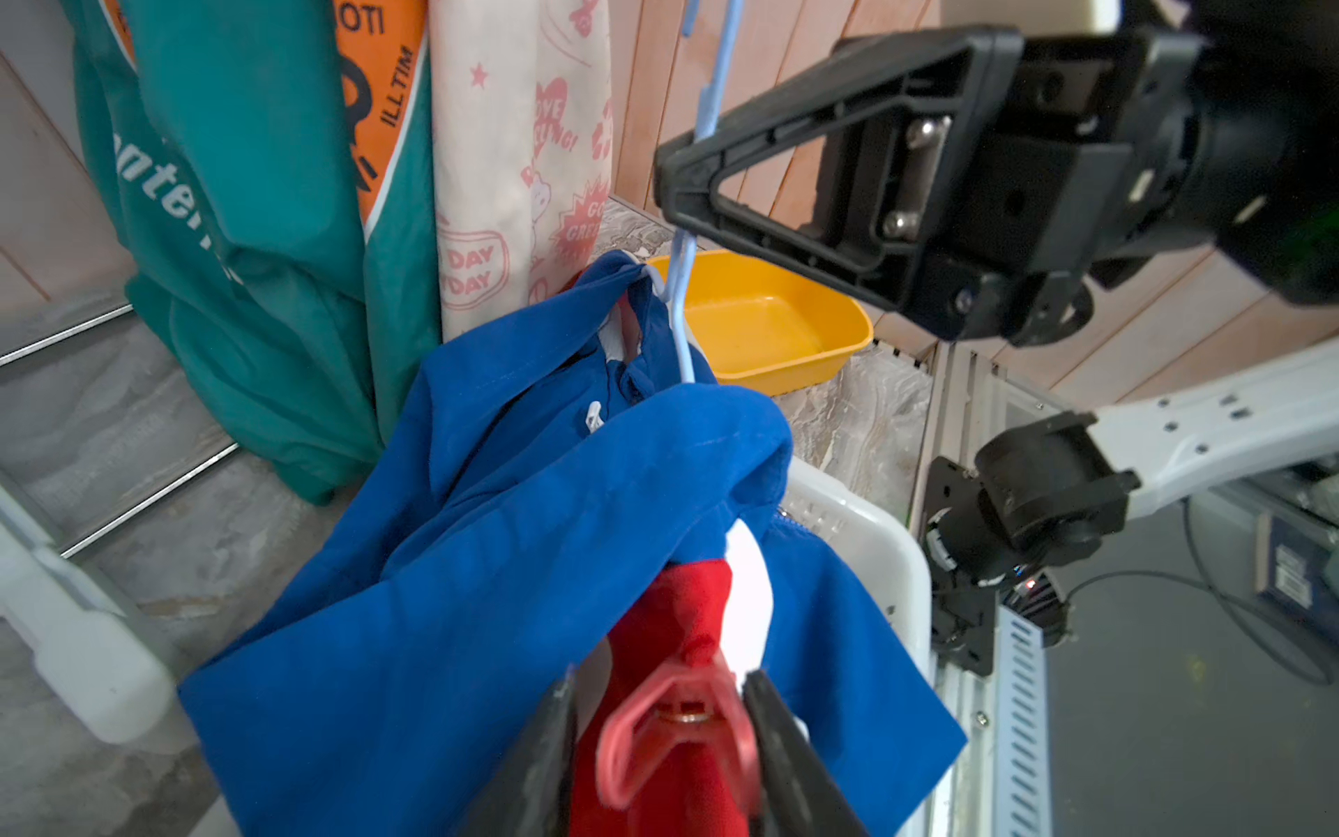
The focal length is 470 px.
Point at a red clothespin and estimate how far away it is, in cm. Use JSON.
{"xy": [685, 707], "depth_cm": 9.1}
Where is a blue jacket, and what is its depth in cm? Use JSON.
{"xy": [513, 524], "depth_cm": 13.2}
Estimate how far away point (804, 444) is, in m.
0.465
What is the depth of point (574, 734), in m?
0.086
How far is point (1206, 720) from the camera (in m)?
0.390
